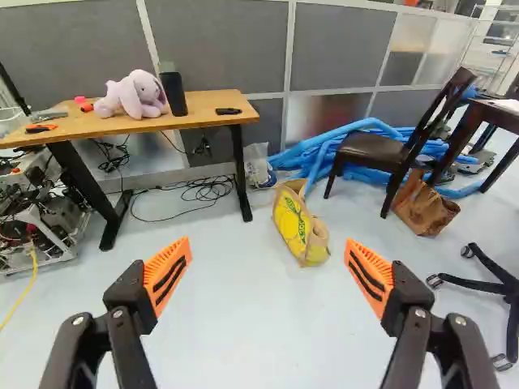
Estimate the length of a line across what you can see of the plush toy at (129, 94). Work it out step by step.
Real span ≈ 16.6 cm
Endpoints: (128, 75), (132, 117)
Apparent span = √((132 - 128)² + (117 - 75)²) = 42 px
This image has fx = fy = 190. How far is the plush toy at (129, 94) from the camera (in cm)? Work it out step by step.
Distance = focal length · real span / apparent span = 190 · 16.6 / 42 = 75.1 cm
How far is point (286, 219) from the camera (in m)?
1.202
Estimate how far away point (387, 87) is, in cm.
171.9
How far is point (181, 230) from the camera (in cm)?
131.0
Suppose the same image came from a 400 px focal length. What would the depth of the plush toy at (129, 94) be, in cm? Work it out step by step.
Distance = focal length · real span / apparent span = 400 · 16.6 / 42 = 158.1 cm
